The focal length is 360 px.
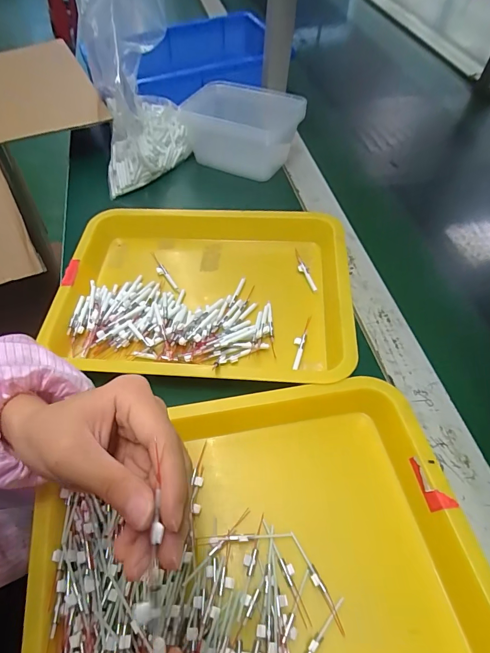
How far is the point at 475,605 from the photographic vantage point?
236 mm

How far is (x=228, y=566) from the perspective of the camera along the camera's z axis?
26.0cm

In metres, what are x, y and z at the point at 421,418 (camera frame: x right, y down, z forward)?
(0.168, 0.095, 0.359)

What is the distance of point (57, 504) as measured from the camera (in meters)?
0.269

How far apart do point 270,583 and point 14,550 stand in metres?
0.225

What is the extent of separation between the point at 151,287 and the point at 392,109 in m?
0.775

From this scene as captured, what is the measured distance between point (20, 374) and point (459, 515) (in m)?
0.332

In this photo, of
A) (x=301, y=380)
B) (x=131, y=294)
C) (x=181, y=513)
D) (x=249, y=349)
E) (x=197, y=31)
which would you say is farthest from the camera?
(x=197, y=31)

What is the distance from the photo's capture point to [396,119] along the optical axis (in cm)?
94.7

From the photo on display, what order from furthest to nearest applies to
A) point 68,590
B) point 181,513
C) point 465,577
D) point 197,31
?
point 197,31 > point 465,577 > point 68,590 > point 181,513

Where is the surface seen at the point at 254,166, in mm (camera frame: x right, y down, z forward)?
(8, -234, 630)

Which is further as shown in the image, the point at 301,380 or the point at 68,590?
the point at 301,380

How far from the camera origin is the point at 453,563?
0.841 ft

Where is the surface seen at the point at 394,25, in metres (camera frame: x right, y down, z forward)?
(0.446, -0.897, 1.401)

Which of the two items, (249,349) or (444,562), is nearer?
(444,562)

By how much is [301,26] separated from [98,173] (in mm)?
1895

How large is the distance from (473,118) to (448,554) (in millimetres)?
918

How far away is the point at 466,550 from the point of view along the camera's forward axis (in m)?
0.256

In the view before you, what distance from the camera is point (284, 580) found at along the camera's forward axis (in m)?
0.255

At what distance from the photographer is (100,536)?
0.830ft

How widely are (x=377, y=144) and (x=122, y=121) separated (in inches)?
16.95

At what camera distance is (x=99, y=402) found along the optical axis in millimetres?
177

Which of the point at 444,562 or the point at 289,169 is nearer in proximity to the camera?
the point at 444,562
